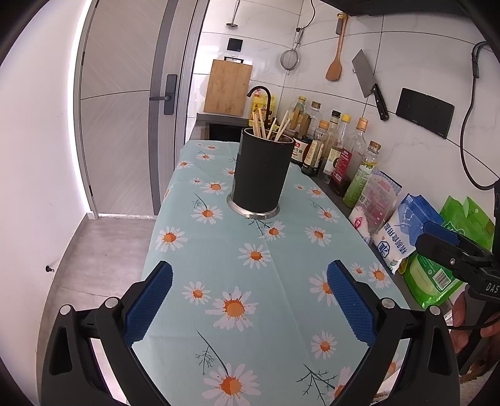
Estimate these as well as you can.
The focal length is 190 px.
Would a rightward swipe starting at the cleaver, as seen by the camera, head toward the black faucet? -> No
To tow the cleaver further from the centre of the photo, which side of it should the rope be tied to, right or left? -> Right
